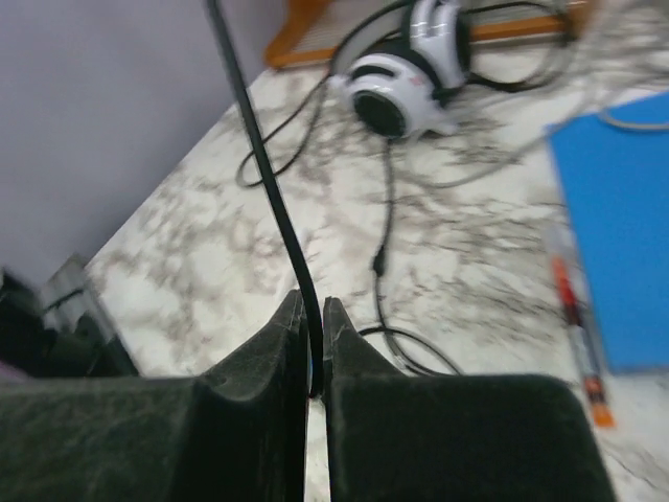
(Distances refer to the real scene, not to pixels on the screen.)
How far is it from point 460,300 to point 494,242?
0.186ft

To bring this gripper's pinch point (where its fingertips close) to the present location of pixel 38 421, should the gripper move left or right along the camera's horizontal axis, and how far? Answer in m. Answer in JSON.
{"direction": "left", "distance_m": 0.017}

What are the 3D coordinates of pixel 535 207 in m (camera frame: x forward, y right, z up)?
(0.327, 0.159, 0.037)

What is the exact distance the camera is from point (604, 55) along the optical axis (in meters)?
0.378

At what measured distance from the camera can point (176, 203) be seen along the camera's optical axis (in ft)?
2.071

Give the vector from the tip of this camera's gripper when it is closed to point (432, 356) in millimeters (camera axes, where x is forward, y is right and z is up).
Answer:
(153, 76, -56)

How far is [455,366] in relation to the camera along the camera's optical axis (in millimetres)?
289

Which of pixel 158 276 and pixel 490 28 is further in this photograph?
pixel 158 276

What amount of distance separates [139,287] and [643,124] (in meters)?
0.574

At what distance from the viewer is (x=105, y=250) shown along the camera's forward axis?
0.665m

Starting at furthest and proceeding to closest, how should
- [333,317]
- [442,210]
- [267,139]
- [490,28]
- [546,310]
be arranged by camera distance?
[267,139], [490,28], [442,210], [546,310], [333,317]

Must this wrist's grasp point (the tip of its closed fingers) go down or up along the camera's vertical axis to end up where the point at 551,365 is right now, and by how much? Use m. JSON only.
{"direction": "down", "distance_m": 0.052}

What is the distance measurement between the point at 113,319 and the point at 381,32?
1.692 feet

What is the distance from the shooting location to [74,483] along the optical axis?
0.028 meters

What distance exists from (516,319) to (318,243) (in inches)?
8.28

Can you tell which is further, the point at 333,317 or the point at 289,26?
the point at 289,26

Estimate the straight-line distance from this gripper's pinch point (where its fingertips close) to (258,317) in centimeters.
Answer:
27.5

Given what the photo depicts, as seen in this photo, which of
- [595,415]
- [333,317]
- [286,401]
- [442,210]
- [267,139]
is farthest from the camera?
[267,139]

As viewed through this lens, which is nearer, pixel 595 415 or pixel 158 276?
pixel 595 415

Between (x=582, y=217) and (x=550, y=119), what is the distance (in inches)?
4.82

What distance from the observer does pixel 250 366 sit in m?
0.084

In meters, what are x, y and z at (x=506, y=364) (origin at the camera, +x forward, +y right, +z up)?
(0.274, 0.113, -0.074)

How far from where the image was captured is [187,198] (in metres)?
0.623

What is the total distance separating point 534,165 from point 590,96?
8.5 cm

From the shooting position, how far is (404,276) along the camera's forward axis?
1.156 ft

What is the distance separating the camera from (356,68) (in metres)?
0.398

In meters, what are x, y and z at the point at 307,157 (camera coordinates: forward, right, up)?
(0.523, -0.038, 0.123)
